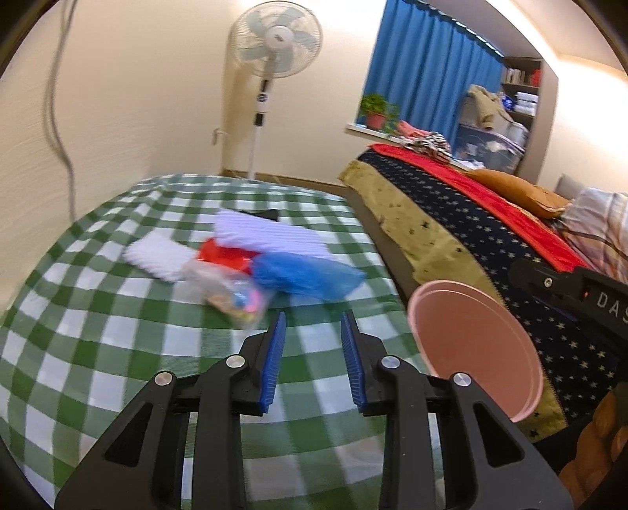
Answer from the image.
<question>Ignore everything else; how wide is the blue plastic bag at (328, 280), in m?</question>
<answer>0.04</answer>
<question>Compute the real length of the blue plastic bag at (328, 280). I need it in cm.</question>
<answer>10</answer>
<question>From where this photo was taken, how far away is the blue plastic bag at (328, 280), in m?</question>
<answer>0.23</answer>
